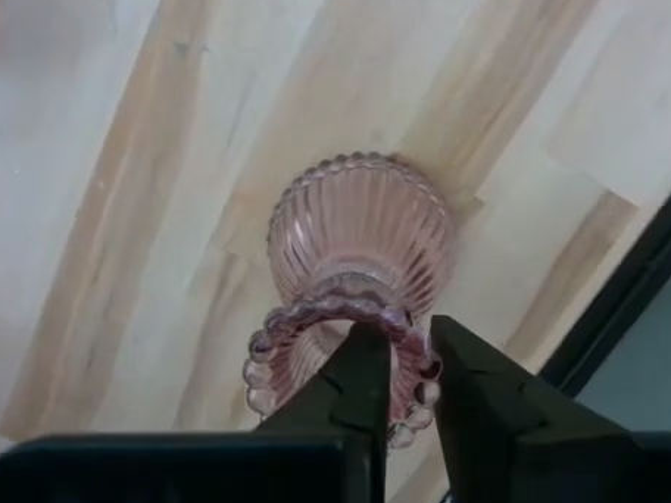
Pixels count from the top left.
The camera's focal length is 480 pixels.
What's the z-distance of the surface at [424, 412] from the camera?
9.6cm
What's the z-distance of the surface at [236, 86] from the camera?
15.8cm
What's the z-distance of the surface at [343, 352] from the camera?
8.4cm
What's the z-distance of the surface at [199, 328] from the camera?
18.8cm
